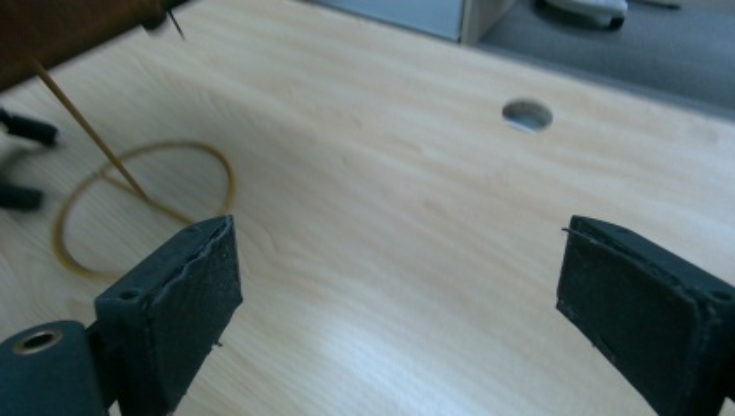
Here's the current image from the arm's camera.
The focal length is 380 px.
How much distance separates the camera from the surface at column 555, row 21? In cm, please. 168.1 centimetres
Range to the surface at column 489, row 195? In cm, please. 33.8 centimetres
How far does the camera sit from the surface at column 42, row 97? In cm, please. 47.7 centimetres
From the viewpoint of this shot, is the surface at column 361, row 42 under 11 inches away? no
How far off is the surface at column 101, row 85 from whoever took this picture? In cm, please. 49.4 centimetres
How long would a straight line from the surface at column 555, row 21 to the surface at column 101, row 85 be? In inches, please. 71.5 inches
